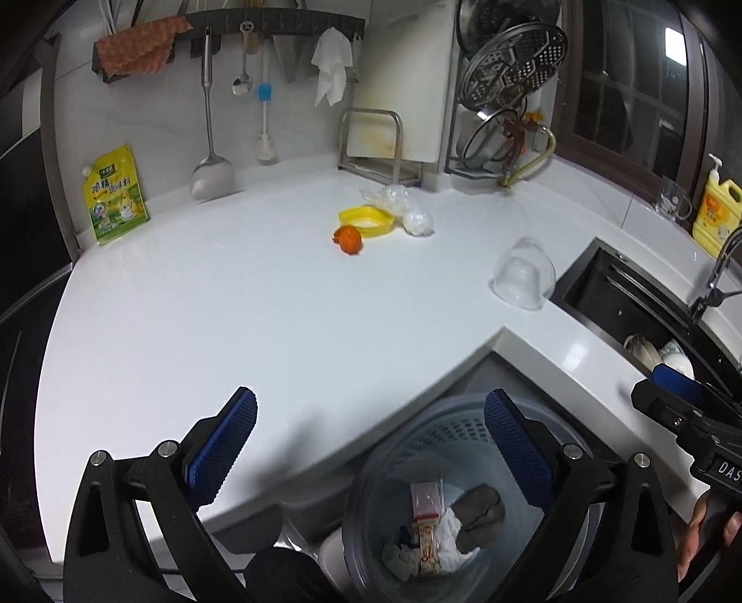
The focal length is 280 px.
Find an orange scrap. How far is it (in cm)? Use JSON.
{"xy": [348, 239], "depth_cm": 33.3}
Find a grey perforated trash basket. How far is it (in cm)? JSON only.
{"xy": [444, 432], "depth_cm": 29.6}
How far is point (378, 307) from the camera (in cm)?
27.0
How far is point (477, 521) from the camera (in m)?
0.341
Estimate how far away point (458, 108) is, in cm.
47.2
